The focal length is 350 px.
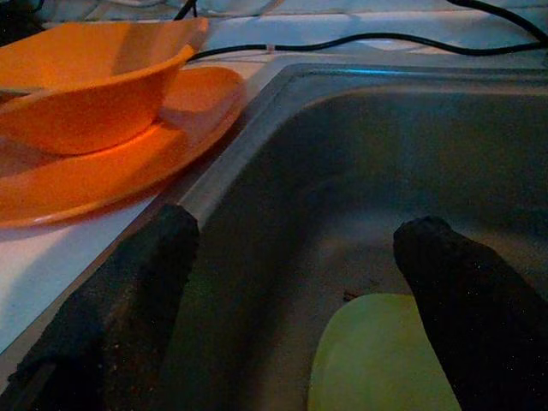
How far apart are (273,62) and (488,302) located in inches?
14.13

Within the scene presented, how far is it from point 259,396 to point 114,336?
0.761 ft

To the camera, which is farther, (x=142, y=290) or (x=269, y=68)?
(x=269, y=68)

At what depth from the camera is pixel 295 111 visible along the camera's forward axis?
28.3 cm

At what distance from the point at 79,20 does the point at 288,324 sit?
500 millimetres

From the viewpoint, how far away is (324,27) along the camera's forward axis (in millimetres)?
386

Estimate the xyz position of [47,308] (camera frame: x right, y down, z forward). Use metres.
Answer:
(-0.089, 0.043, 0.133)

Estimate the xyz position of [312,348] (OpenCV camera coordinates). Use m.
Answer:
(0.033, 0.126, 0.287)

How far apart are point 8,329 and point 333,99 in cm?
27.1

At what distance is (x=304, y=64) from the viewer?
355mm

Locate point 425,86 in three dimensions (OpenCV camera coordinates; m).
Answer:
(0.136, -0.102, 0.305)

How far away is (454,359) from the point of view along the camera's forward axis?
0.075 metres

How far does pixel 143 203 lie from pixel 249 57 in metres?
0.275

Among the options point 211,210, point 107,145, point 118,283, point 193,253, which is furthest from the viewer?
point 107,145

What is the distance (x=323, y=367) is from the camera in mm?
263

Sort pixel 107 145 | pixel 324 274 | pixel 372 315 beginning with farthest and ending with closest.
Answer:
pixel 324 274
pixel 372 315
pixel 107 145

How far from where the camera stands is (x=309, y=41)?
1.296 ft

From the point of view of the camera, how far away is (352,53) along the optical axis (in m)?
0.372

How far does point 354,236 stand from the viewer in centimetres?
37.1

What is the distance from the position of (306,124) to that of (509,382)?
24.9cm

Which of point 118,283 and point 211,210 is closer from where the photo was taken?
point 118,283

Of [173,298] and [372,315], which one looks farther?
[372,315]

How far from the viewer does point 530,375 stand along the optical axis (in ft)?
0.185
